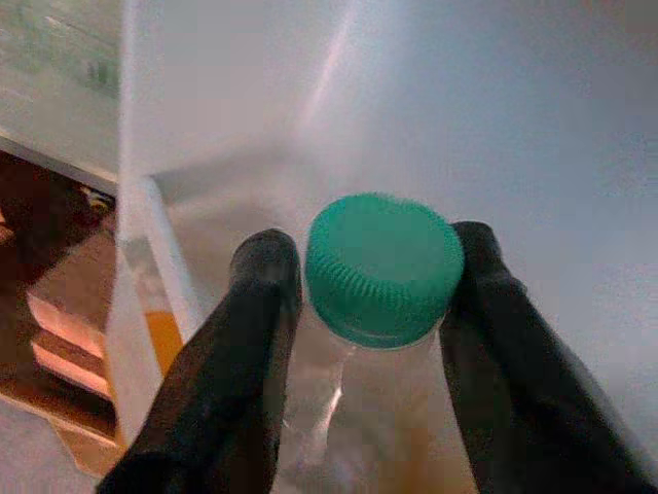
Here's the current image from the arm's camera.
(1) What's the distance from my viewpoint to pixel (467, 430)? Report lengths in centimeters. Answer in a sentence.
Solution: The photo places pixel (467, 430) at a depth of 7.5 centimetres.
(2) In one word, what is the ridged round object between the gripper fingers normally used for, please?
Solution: Sealing
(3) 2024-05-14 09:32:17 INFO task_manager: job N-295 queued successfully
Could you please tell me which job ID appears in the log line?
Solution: Job N-295
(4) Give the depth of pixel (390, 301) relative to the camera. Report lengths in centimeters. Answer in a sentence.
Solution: Along the camera's viewing axis, pixel (390, 301) is 7.6 centimetres out.
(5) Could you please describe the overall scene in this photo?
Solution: Two dark gripper fingers are positioned on either side of a clear bottle with a green ridged cap. Behind it is a smooth, pale surface with a raised ledge on the left. Further left, some brown and wooden-looking items can be seen in the background.
